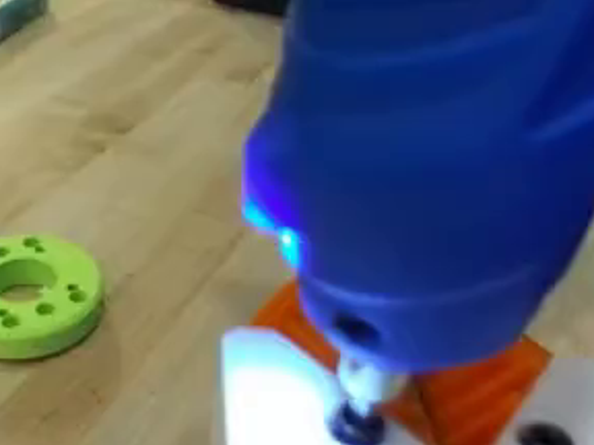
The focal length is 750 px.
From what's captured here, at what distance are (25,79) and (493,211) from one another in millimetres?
607

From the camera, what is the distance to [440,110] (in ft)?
0.341

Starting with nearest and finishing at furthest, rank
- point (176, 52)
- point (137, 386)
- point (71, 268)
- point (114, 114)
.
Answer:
point (137, 386) < point (71, 268) < point (114, 114) < point (176, 52)

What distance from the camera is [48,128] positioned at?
573 millimetres

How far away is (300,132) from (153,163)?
0.450 meters

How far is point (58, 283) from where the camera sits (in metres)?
0.394

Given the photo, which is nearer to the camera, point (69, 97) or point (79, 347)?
point (79, 347)

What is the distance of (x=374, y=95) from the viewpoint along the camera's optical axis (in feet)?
0.350

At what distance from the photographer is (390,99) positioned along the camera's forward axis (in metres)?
0.106

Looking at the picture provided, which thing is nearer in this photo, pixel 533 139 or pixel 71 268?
pixel 533 139

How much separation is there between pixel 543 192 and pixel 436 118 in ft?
0.064

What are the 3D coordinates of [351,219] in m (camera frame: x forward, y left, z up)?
(0.116, -0.008, 0.000)

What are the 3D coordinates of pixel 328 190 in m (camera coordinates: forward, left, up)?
(0.114, -0.005, 0.005)

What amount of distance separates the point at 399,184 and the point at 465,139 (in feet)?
0.036

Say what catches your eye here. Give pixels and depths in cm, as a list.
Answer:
- screwdriver (471, 91): 10.2 cm

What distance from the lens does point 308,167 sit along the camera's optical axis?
0.115 meters

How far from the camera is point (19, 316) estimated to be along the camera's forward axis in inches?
14.49

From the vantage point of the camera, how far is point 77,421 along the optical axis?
0.345 metres
